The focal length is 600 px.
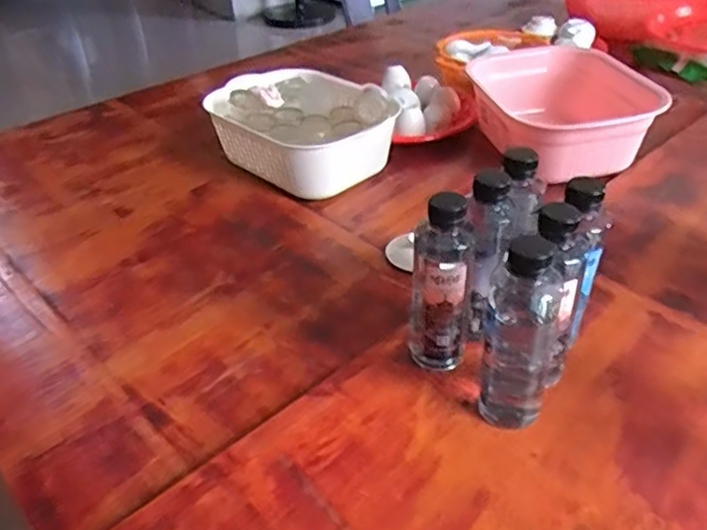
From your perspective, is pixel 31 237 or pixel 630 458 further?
pixel 31 237

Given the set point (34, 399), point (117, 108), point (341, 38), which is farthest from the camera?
point (341, 38)

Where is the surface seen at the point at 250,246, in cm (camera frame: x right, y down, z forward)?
(-13.6, -2.4, 78.9)

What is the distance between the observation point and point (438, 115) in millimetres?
1040

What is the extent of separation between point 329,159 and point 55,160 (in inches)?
20.62

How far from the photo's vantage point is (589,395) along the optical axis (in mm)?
548

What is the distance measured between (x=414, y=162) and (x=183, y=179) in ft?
1.22

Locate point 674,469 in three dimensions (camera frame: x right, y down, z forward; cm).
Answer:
(25.8, 16.4, 48.5)

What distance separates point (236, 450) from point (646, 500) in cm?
33.1

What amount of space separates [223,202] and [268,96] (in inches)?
7.51

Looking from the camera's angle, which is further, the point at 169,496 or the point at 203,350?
the point at 203,350

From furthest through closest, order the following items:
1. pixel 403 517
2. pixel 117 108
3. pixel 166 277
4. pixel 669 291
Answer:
1. pixel 117 108
2. pixel 166 277
3. pixel 669 291
4. pixel 403 517

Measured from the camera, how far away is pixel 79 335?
26.13 inches

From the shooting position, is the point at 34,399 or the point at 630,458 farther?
the point at 34,399

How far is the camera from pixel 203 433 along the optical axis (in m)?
0.55

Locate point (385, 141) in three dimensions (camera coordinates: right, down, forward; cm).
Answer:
(4.6, -18.2, 88.2)

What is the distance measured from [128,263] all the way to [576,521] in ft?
1.94

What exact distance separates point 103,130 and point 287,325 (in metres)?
0.67

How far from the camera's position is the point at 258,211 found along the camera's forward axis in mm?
857

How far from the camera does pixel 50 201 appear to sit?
90.6cm

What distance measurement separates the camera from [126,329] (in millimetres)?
669

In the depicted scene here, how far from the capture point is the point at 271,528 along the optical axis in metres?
0.46

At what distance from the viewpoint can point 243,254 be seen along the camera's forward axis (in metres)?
0.78
